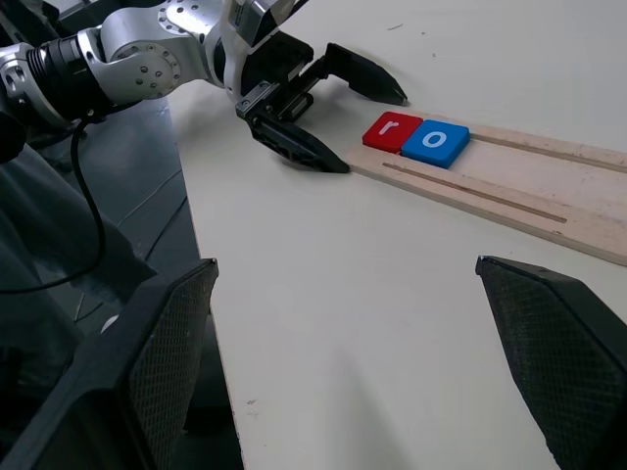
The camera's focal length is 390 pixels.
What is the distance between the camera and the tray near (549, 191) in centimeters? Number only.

21.4

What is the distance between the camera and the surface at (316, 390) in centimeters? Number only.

19.0

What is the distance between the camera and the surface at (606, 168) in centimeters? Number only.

21.1

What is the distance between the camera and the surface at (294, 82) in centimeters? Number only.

30.8

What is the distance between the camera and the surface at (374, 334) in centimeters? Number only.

19.8

